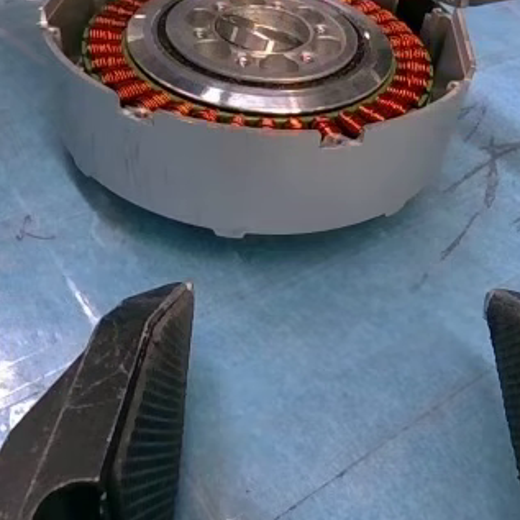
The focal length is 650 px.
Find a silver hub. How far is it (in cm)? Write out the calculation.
Location: (260, 48)
Endpoints: (129, 28), (391, 67)
Span in the image = sqrt((391 - 129)^2 + (67 - 28)^2) = 265 px
Real span ≈ 5.9 cm
Depth = focal length * real span / span in the image = 650 * 5.9 / 265 = 14.5 cm
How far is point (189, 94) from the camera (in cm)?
12.8
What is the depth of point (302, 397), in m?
0.114
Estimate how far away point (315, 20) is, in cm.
15.5
